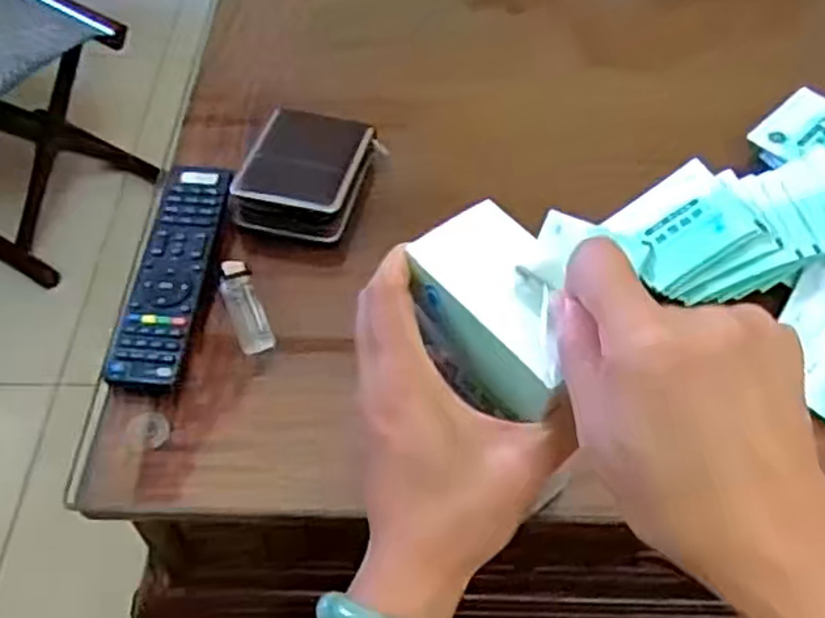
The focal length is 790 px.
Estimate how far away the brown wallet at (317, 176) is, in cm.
57.1
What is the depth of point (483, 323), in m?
0.323
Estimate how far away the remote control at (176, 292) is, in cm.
52.0
